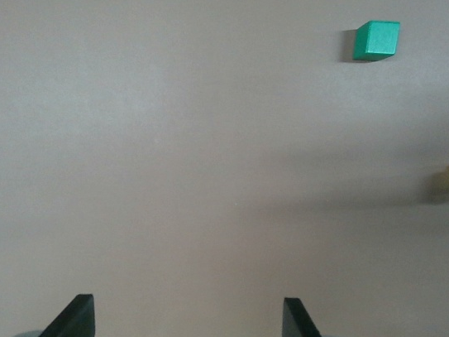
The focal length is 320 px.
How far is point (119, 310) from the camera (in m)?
0.674
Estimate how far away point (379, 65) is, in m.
0.562
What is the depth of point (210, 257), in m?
0.645
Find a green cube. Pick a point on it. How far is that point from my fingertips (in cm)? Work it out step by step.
Where the fingertips would meet: pixel (189, 317), depth ≈ 16.4 cm
Green cube: pixel (375, 39), depth ≈ 51.0 cm
Ahead = object depth - fingertip depth = 51.0 - 16.4 = 34.6 cm
Right of the fingertips ≈ 27.8 cm
Down from the fingertips ≈ -31.3 cm
Straight-line distance = √(ahead² + right² + down²) = √(34.6² + 27.8² + (-31.3)²) = 54.3 cm
